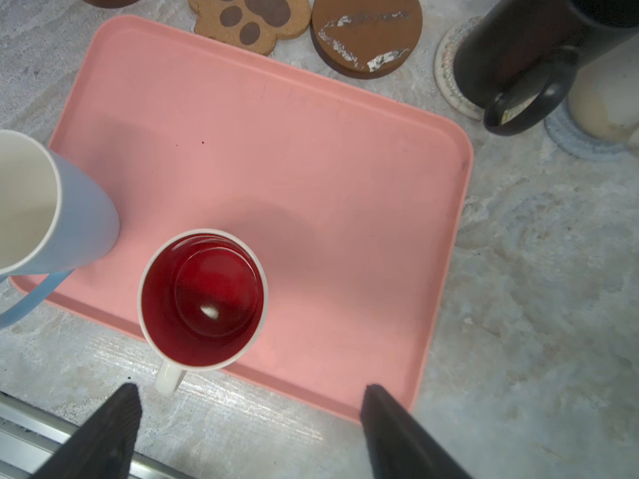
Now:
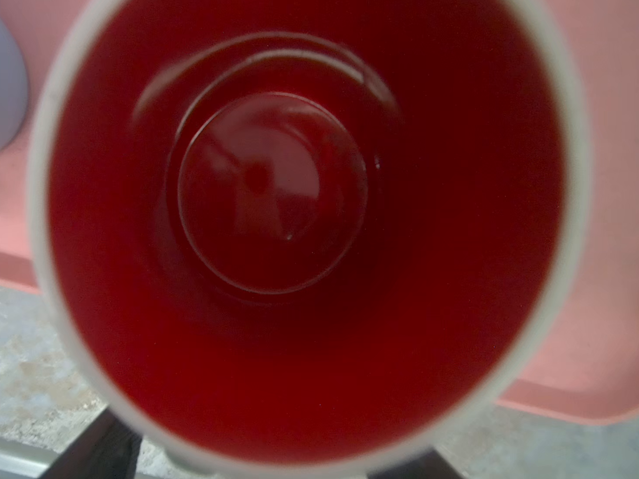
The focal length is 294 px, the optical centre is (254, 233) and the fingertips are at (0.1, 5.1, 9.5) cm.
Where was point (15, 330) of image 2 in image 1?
[80, 347]
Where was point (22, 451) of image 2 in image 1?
[62, 425]
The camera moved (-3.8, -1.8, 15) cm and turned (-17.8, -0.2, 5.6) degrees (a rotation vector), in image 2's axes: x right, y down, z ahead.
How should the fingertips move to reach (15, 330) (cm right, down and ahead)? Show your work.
Same point in image 1: (80, 347)
Lens distortion: small
With the camera's turn undone = (80, 347) rotated by (17.8, 0.2, -5.6) degrees = (101, 265)
Parallax in x = 101 - 15 = 86 px
Pixels from centre = 101 - 254 = -153 px
Depth = (focal length * move right - pixels from centre * move ahead) / parallax = (294 * (-3.8) - (-153) * 15) / 86 = (-1117.2 - (-2295)) / 86 = 1177.8 / 86 = 13.7 cm
Right of the camera ≈ -11.1 cm
Down from the camera ≈ 4.2 cm
From the fingertips = (right, down, depth) - fingertips = (-11.1, 4.2, 13.7) - (0.1, 5.1, 9.5) = (-11.2, -0.9, 4.2) cm
Between the fingers? no
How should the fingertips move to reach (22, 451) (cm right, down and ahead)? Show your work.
Same point in image 1: (62, 425)
Lens distortion: small
With the camera's turn undone = (62, 425) rotated by (17.8, 0.2, -5.6) degrees = (103, 328)
Parallax in y = 328 - 451 = -123 px
Pixels from centre = 328 - 233 = 95 px
Depth = (focal length * move down - pixels from centre * move ahead) / parallax = (294 * (-1.8) - 95 * 15) / (-123) = (-529.2 - 1425) / (-123) = -1954.2 / (-123) = 15.9 cm
Right of the camera ≈ -12.5 cm
Down from the camera ≈ 11.1 cm
From the fingertips = (right, down, depth) - fingertips = (-12.5, 11.1, 15.9) - (0.1, 5.1, 9.5) = (-12.6, 6.0, 6.4) cm
Between the fingers? no
